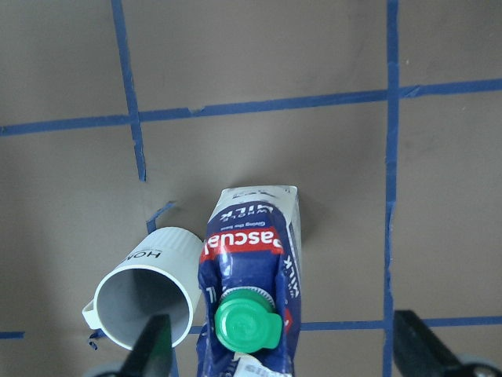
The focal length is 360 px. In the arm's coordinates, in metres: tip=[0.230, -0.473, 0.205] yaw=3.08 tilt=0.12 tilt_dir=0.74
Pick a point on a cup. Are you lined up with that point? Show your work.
Cup: at (154, 282)
Where the gripper would land: (280, 288)
Error right in the picture: about -0.137 m
Error up in the picture: about -0.083 m
Picture right, in the arm's axes = (cos(yaw), sin(yaw)) = (cos(3.08), sin(3.08)) = (-0.998, 0.062)
Picture up, in the arm's axes = (-sin(yaw), cos(yaw)) = (-0.062, -0.998)
Move = error right * picture right + error up * picture up = -0.137 * (-0.998, 0.062) + (-0.083) * (-0.062, -0.998) = (0.142, 0.074) m
New position = tip + move = (0.230, -0.473) + (0.142, 0.074) = (0.372, -0.399) m
Length of the move = sqrt(0.142^2 + 0.074^2) = 0.160 m
Lined up (within 0.02 m)? 0.160 >= 0.02, so no
